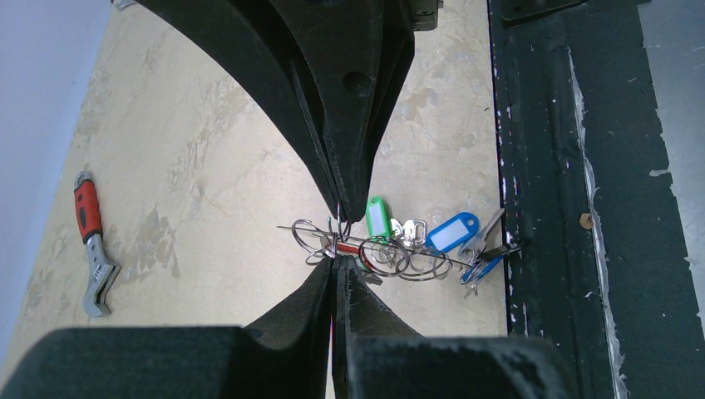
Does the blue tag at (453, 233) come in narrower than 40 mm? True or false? True
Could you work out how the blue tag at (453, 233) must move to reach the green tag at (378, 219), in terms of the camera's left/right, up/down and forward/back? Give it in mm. 62 mm left, 11 mm up, 23 mm forward
